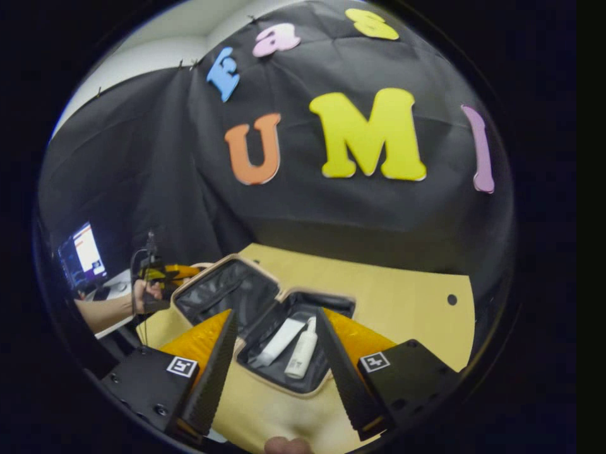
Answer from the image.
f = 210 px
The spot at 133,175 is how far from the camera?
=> 68.4 cm
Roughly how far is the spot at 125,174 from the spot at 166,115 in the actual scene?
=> 37.4 cm
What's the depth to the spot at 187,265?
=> 90.1 cm
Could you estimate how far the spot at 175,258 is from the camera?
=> 88.4 cm
